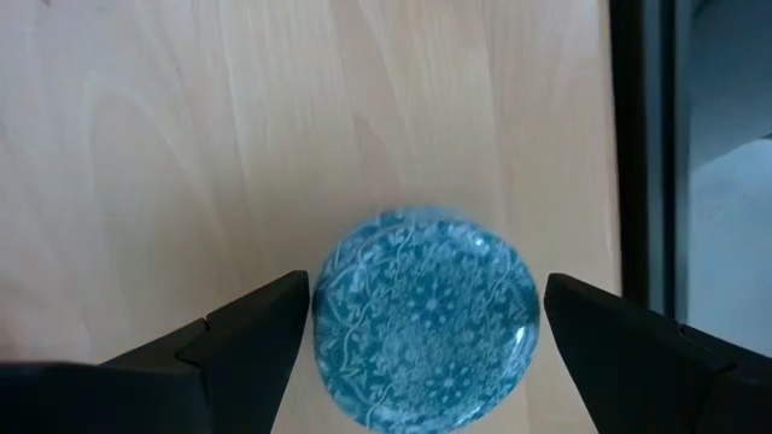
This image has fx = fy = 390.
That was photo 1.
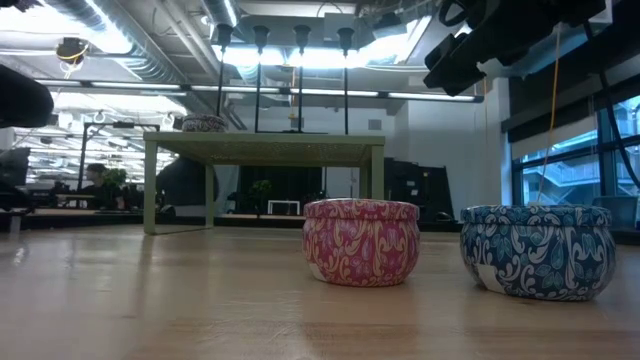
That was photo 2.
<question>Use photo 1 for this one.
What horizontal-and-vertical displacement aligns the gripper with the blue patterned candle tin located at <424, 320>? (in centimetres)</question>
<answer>left: 0.1, down: 0.3</answer>
